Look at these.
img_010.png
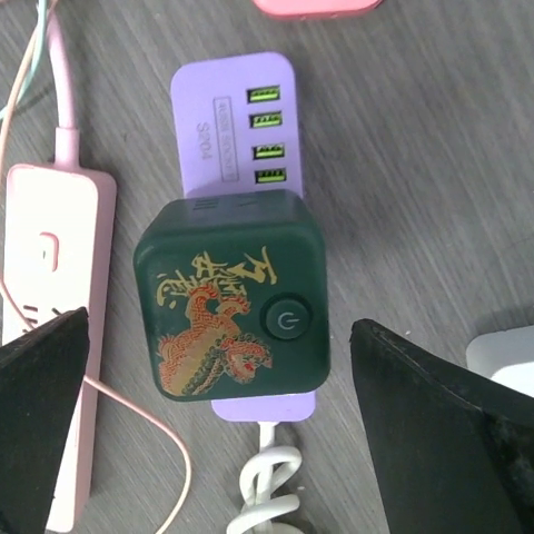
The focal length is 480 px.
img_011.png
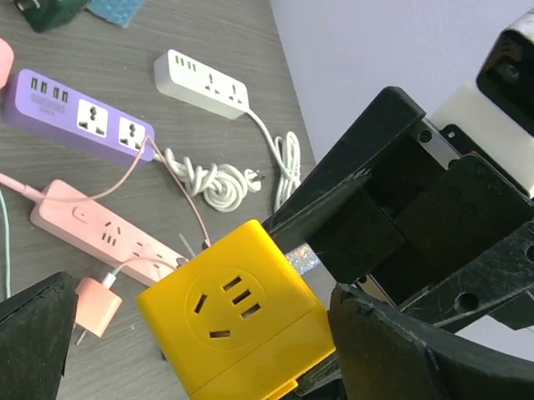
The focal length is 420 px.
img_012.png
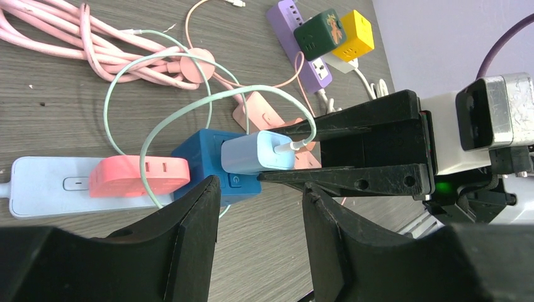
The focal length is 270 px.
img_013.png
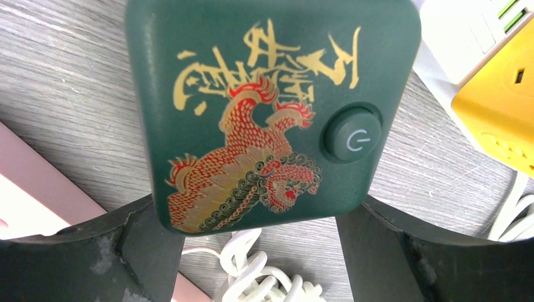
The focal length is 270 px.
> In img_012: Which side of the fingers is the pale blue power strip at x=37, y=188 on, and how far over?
16.3 cm left
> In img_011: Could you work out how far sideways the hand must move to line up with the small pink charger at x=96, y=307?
10.5 cm left
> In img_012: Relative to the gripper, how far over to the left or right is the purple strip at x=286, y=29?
3.6 cm right
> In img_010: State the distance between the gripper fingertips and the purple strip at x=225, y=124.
8.4 cm
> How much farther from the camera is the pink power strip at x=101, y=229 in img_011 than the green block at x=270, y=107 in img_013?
35.8 cm
